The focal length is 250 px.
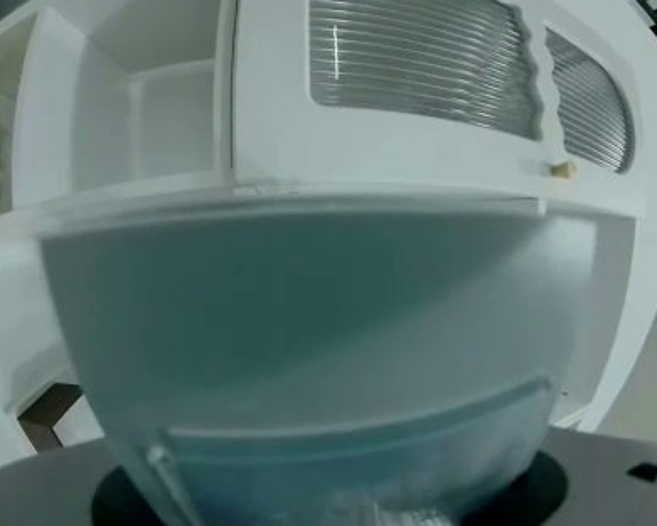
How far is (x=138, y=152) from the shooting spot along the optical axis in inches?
15.21

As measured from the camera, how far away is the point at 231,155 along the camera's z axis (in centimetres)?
19.0

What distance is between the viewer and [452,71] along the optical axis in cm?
19.6

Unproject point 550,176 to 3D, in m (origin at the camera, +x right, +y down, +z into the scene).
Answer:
(0.245, -0.101, 0.222)

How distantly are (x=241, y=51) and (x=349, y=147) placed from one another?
11.9 centimetres

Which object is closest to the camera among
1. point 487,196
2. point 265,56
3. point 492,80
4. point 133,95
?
point 265,56

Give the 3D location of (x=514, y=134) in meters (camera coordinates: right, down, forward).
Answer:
(0.189, -0.135, 0.211)

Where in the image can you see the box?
(304, 351)

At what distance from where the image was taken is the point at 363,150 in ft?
0.636

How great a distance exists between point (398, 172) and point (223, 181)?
0.144 meters

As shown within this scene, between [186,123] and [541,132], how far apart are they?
52.4 centimetres

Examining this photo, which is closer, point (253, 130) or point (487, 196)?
point (253, 130)

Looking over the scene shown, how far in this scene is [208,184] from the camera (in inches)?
7.76

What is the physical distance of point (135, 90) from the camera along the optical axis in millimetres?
359

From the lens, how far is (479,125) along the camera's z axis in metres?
0.204

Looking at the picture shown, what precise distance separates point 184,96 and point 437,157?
446mm

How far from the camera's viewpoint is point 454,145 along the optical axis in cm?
20.3
